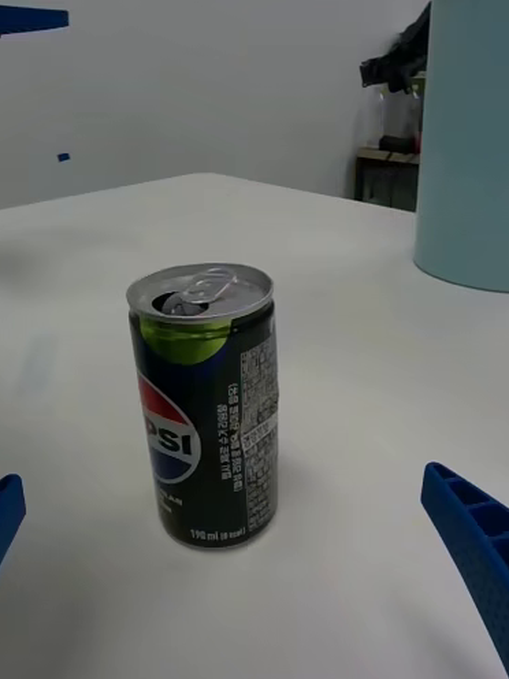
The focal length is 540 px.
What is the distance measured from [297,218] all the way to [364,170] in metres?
1.471

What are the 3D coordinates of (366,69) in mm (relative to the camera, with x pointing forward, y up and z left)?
(1020, 512, -210)

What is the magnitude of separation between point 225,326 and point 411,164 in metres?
1.897

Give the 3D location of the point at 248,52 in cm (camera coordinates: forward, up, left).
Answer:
(155.6, 84.0, 1.8)

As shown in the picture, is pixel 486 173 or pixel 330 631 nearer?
pixel 330 631

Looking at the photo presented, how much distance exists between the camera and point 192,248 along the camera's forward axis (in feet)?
1.882

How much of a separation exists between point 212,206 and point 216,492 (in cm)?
60.3

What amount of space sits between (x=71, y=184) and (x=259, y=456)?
1.326 metres

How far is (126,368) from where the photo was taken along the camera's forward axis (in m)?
0.347

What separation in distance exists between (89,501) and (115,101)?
134.4 cm

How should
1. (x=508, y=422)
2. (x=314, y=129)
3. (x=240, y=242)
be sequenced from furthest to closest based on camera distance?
(x=314, y=129) → (x=240, y=242) → (x=508, y=422)

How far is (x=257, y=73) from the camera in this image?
62.98 inches

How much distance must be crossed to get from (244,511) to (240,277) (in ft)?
0.293

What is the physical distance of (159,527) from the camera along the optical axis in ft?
0.738

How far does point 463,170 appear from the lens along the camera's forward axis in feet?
1.384

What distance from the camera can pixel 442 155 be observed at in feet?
1.425

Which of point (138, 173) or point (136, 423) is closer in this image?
point (136, 423)

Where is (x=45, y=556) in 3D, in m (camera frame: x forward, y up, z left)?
(0.212, -0.088, 0.084)

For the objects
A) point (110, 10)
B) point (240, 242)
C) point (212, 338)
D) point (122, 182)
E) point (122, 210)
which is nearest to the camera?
point (212, 338)

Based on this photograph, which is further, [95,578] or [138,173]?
[138,173]

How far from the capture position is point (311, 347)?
1.207 ft

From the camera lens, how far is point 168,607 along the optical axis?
192 millimetres

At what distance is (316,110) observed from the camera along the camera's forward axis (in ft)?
5.873
